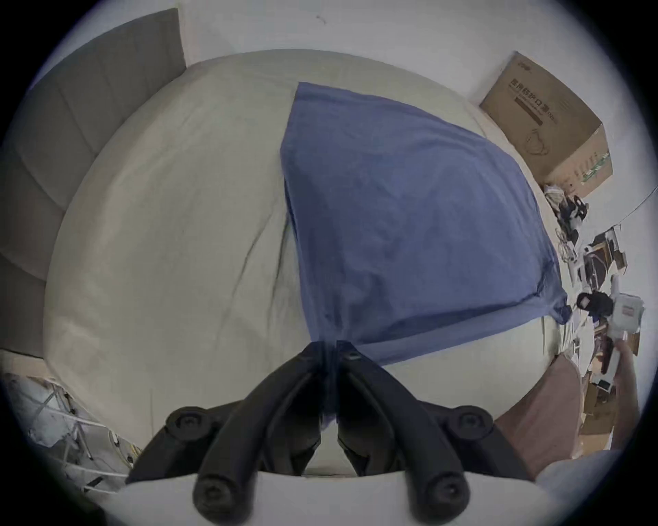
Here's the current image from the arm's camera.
For this image, determine the depth of pixel (x=458, y=151). 29.3 cm
Say which is nearer to the lens: pixel (x=445, y=235) or pixel (x=281, y=106). pixel (x=445, y=235)
what depth is pixel (x=249, y=283) at 16.1 cm
which one is more distant pixel (x=234, y=216) or pixel (x=186, y=385) pixel (x=234, y=216)
Less than 20 cm from the camera: is that where pixel (x=194, y=332) is? Write 1 for yes and 0 for no. 1
